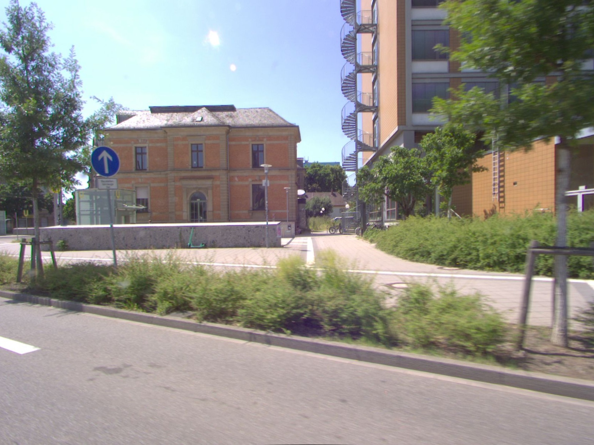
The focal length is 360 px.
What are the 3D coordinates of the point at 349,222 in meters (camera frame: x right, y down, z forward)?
(5.23, -0.02, 36.23)

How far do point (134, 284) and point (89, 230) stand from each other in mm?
17172

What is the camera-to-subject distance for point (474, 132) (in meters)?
4.50

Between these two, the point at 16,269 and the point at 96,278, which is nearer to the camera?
the point at 96,278

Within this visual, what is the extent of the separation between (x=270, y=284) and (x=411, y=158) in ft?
66.3

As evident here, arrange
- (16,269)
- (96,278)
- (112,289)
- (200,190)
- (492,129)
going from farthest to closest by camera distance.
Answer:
(200,190)
(16,269)
(96,278)
(112,289)
(492,129)

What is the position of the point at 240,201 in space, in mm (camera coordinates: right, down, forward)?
(-5861, -2136, 38419)

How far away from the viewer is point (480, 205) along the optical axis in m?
22.4

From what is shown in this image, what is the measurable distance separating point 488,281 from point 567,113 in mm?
5429

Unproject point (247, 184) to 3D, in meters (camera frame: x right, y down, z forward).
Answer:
(-5.12, -3.78, 38.38)

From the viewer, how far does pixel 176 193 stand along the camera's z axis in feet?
125

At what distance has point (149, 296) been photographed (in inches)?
254

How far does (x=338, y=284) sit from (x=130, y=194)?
30437 millimetres

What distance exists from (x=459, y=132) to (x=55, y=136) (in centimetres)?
993

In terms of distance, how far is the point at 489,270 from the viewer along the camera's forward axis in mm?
9373

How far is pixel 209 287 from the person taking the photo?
588 cm

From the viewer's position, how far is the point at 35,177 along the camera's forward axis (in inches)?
388

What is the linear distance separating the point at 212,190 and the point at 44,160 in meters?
29.3

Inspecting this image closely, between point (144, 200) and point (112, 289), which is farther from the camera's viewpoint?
point (144, 200)

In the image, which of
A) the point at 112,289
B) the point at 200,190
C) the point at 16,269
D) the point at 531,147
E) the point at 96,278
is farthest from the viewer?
the point at 200,190

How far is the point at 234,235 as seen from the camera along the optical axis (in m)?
19.8

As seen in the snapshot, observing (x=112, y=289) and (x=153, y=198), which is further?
(x=153, y=198)

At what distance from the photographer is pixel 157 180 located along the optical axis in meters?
38.8
